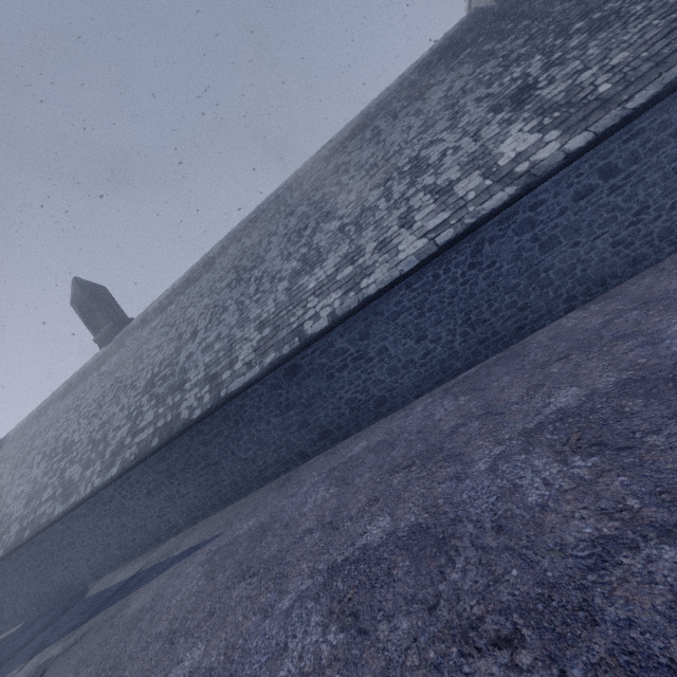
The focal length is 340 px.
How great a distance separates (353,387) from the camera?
903 centimetres

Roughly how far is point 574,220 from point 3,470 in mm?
28057

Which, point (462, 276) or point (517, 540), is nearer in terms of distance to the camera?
point (517, 540)

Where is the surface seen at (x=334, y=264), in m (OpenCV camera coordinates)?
(-0.11, -2.11, 9.70)

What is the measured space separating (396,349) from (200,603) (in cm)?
654

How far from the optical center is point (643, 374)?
432cm

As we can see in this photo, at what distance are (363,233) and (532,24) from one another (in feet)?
24.7

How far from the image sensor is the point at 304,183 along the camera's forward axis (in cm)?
1371

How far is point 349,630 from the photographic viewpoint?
3646 millimetres

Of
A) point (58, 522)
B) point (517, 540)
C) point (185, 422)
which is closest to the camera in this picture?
point (517, 540)

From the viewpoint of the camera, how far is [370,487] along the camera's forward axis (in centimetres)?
615

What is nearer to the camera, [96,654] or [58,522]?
[96,654]

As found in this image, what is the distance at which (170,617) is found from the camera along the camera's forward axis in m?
6.50

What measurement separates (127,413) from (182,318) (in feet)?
14.0

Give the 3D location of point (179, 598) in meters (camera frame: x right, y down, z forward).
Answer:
(-3.30, 5.39, 7.02)

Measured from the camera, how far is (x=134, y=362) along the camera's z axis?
15.5 m

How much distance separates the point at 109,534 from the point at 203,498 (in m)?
4.57

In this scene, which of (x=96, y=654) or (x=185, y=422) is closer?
(x=96, y=654)

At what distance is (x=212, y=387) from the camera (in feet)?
34.2

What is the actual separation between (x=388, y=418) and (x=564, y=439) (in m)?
4.89

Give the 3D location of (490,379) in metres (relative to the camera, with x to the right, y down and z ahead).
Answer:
(3.16, 0.85, 7.05)

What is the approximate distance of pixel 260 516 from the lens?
8234 mm

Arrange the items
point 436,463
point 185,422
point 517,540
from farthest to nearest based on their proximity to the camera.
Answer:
1. point 185,422
2. point 436,463
3. point 517,540
